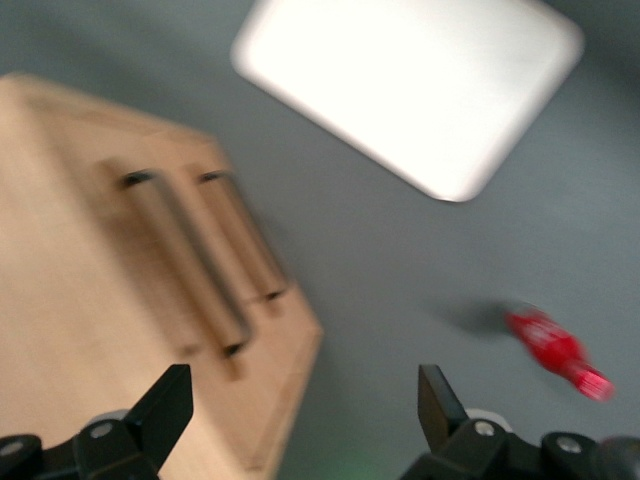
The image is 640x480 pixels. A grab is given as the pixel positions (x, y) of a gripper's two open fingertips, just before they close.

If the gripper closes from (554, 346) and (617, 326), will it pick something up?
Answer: No

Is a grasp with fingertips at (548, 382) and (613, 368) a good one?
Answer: Yes

